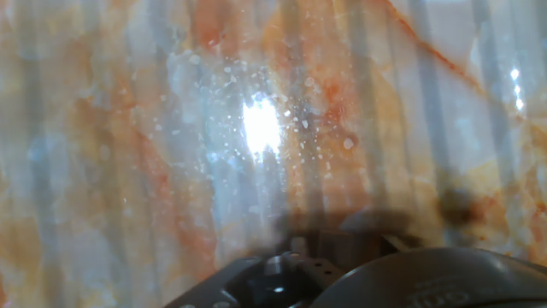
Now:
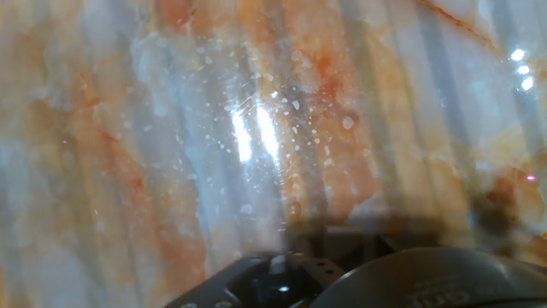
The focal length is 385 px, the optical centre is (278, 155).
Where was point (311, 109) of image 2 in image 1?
[318, 128]
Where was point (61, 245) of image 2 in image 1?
[93, 226]
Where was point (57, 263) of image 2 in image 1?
[88, 241]
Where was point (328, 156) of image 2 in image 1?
[328, 170]
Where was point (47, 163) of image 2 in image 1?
[86, 154]
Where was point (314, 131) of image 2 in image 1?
[318, 148]
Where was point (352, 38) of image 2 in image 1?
[358, 71]
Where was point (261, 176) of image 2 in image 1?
[269, 182]
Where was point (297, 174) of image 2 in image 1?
[300, 184]
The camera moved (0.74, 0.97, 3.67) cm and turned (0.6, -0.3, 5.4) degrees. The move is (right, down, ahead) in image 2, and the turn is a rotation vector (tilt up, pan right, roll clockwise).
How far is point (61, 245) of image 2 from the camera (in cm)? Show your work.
In image 1: (93, 226)
Lens distortion: small
Without the rotation = (93, 226) rotated by (-0.6, 0.3, -5.4) degrees = (103, 247)
Disparity in x = 103 − 61 = 42 px
Pixels from centre = 103 − 278 = -175 px
Depth = (focal length × move right − pixels from centre × move ahead) ÷ disparity = (385 × 0.74 − (-175) × 3.67) ÷ 42 = (284.9 − (-642.25)) ÷ 42 = 927.15 ÷ 42 = 22.1 cm
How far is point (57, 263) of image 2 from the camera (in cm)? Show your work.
In image 1: (88, 241)
Lens distortion: small
Without the rotation = (88, 241) rotated by (-0.6, 0.3, -5.4) degrees = (99, 262)
Disparity in x = 99 − 57 = 42 px
Pixels from centre = 99 − 278 = -179 px
Depth = (focal length × move right − pixels from centre × move ahead) ÷ disparity = (385 × 0.74 − (-179) × 3.67) ÷ 42 = (284.9 − (-656.93)) ÷ 42 = 941.83 ÷ 42 = 22.4 cm
